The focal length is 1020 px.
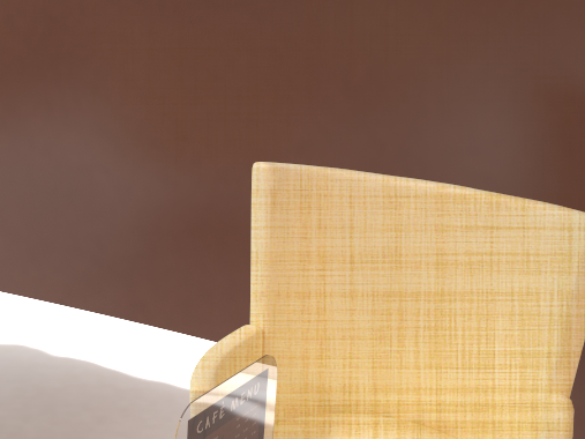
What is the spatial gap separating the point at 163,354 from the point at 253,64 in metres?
1.09

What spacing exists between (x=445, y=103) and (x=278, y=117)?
1.77 ft

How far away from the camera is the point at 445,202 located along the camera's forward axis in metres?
2.16

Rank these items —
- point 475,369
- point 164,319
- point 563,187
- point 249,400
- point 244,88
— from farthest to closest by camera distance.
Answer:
point 164,319 > point 244,88 > point 563,187 > point 475,369 > point 249,400

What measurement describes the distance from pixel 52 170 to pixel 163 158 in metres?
0.44

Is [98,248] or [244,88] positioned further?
[98,248]

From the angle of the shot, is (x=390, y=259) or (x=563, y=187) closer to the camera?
(x=390, y=259)

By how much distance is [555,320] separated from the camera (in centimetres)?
197

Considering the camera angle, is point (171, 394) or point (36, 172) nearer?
point (171, 394)

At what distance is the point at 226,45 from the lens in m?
3.16

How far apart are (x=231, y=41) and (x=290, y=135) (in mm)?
346

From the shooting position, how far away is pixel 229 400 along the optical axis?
1.18 metres

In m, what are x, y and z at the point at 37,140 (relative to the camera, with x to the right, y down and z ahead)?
(-0.88, -0.27, 3.52)

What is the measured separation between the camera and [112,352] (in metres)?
3.55

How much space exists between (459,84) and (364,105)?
0.30 m

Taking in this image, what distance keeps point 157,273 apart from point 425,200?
1511 mm

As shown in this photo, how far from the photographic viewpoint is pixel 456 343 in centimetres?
219

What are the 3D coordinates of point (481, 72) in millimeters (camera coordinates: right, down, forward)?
(525, -408, 2825)

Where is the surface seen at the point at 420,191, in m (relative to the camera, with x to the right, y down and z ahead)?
(0.27, -0.06, 2.18)

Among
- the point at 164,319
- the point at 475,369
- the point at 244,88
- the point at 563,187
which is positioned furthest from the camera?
the point at 164,319

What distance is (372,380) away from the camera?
2275 mm

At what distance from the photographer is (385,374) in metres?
2.27

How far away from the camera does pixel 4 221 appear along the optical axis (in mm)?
3657
